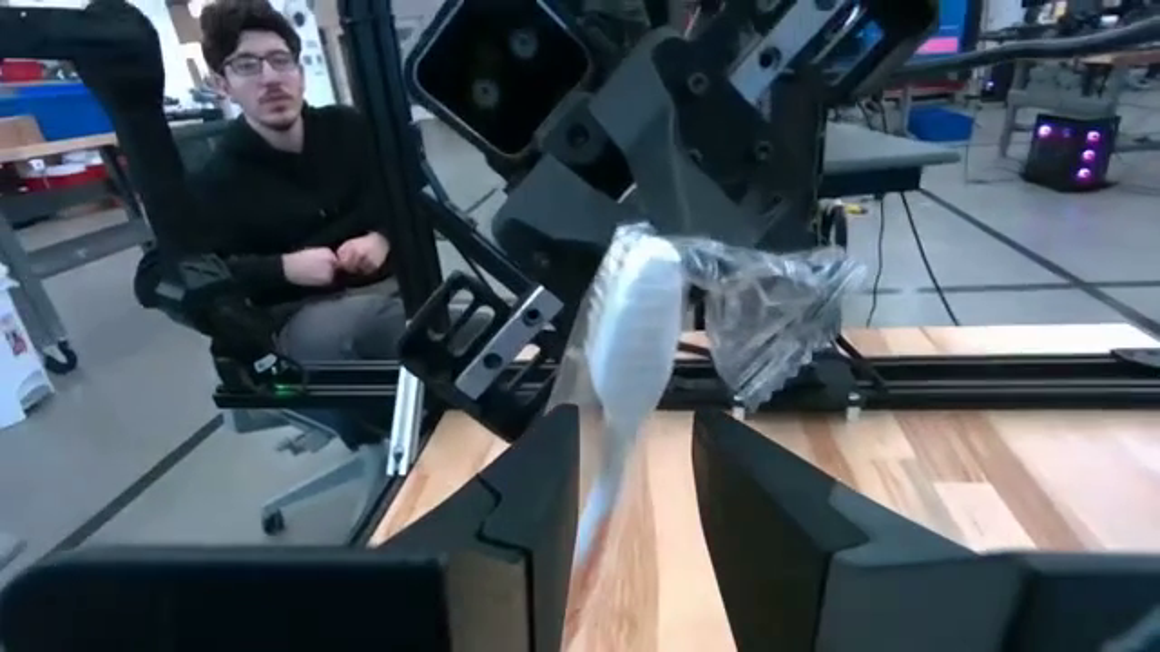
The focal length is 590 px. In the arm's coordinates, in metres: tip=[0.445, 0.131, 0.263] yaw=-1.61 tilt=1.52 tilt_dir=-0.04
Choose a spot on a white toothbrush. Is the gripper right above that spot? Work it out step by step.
White toothbrush: pixel (624, 345)
Going straight down, the gripper lands at: (637, 428)
Gap right in the picture ~ -0.001 m
Gap up in the picture ~ 0.002 m
Picture right, in the arm's axes = (cos(yaw), sin(yaw)) = (cos(-1.61), sin(-1.61)) = (-0.039, -0.999)
Picture up, in the arm's axes = (-sin(yaw), cos(yaw)) = (0.999, -0.039)
Move = gap right * picture right + gap up * picture up = -0.001 * (-0.039, -0.999) + 0.002 * (0.999, -0.039) = (0.002, 0.001) m
Target = tip + move = (0.445, 0.131) + (0.002, 0.001) = (0.447, 0.132) m
Length of the move = sqrt(0.002**2 + 0.001**2) = 0.002 m
Lined up (within 0.02 m)? 0.002 < 0.02, so yes
